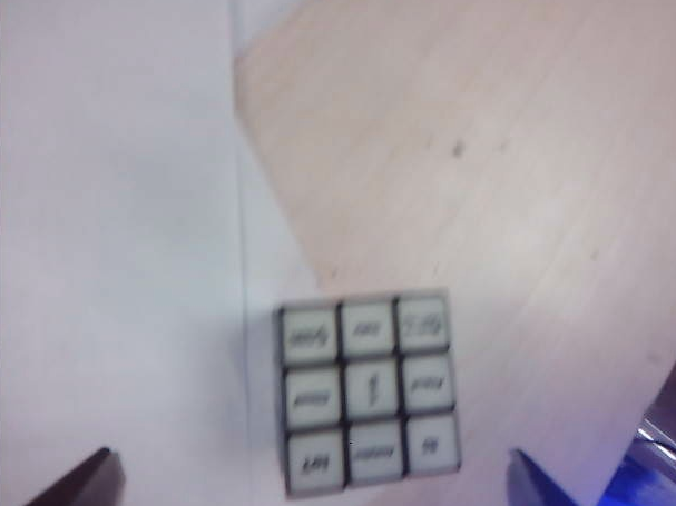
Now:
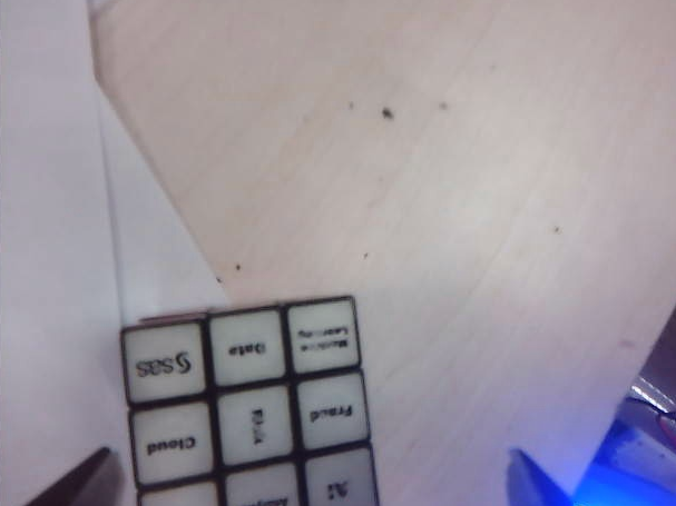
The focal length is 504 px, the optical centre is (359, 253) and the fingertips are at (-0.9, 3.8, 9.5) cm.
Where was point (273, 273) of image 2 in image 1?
[362, 278]
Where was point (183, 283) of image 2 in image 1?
[292, 285]
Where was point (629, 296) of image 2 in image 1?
[654, 317]
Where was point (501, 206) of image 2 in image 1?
[548, 233]
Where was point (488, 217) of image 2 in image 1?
[537, 242]
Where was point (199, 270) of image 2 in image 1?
[304, 275]
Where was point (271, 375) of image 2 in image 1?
[384, 350]
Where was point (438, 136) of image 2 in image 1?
[498, 172]
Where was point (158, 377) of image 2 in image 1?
[304, 346]
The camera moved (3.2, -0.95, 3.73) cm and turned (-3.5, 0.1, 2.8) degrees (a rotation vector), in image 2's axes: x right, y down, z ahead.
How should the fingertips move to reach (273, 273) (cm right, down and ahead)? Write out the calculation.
Match in image 1: (362, 278)
Lens distortion: small
Corrected for the turn = (362, 278) rotated by (3.5, -0.1, -2.8) degrees = (362, 247)
Shift in x = 362 - 273 = 89 px
Pixels from centre = 362 - 359 = 3 px
Depth = (focal length * move right - pixels from centre * move ahead) / shift = (504 * 3.2 - 3 * 3.73) / 89 = (1612.8 - 11.19) / 89 = 1601.61 / 89 = 18.0 cm
Right of the camera = (x - centre x) * depth / focal length = (273 - 359) * 18.0 / 504 = -3.1 cm
Down from the camera = (y - centre y) * depth / focal length = (273 - 253) * 18.0 / 504 = 0.7 cm
Offset = (right, down, depth) - fingertips = (-3.1, 0.7, 18.0) - (-0.9, 3.8, 9.5) = (-2.2, -3.1, 8.5) cm
Between the fingers? no
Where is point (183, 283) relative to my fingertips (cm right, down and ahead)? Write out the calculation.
Match in image 1: (292, 285)
Lens distortion: small
Corrected for the turn = (292, 285) rotated by (3.5, -0.1, -2.8) degrees = (292, 257)
Shift in x = 292 - 183 = 109 px
Pixels from centre = 292 - 359 = -67 px
Depth = (focal length * move right - pixels from centre * move ahead) / shift = (504 * 3.2 - (-67) * 3.73) / 109 = (1612.8 - (-249.91)) / 109 = 1862.71 / 109 = 17.1 cm
Right of the camera = (x - centre x) * depth / focal length = (183 - 359) * 17.1 / 504 = -6.0 cm
Down from the camera = (y - centre y) * depth / focal length = (283 - 253) * 17.1 / 504 = 1.0 cm
Offset = (right, down, depth) - fingertips = (-6.0, 1.0, 17.1) - (-0.9, 3.8, 9.5) = (-5.1, -2.8, 7.6) cm
Between the fingers? no
